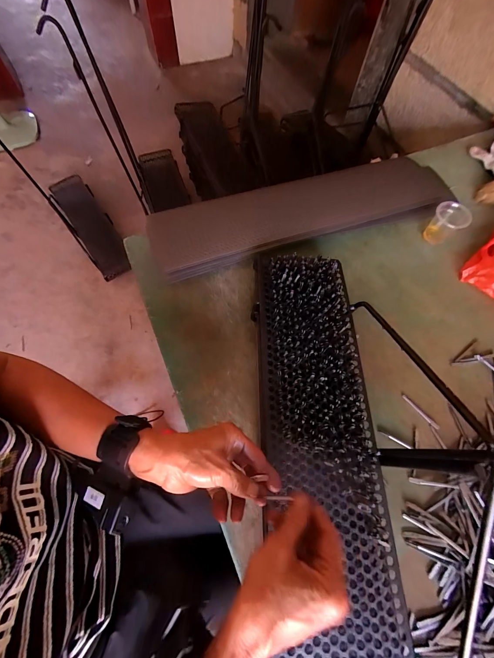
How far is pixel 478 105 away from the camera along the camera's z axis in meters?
0.884

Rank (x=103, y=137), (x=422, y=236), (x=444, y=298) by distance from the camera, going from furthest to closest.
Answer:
(x=103, y=137), (x=422, y=236), (x=444, y=298)

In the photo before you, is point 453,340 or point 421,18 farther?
point 421,18

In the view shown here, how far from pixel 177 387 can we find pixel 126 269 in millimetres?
850

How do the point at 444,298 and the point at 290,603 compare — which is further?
the point at 444,298

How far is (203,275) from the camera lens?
20.08 inches

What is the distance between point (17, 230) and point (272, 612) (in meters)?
1.557

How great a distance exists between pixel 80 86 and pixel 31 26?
0.540 metres

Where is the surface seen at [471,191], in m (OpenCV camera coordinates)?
(0.555, -0.342, 0.677)

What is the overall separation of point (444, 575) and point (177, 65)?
2.264 m

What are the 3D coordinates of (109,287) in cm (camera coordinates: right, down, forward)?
(-56.6, -17.1, 112.7)

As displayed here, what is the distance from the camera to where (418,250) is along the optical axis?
582mm

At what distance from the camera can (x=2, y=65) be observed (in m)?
1.331

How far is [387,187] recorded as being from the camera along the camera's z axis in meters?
0.621

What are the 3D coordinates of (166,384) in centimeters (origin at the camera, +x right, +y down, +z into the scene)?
(-29.8, 20.5, 101.3)

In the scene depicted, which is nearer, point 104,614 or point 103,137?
point 104,614

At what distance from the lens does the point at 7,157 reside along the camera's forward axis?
130.2 cm

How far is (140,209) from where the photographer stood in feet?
4.528

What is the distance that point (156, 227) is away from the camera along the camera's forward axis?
52.9 centimetres

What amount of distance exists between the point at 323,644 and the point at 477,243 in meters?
0.744

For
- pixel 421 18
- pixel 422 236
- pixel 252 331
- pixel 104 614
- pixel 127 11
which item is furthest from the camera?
pixel 127 11

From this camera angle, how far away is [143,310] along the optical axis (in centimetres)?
110.5

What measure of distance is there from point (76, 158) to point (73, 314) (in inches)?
34.83
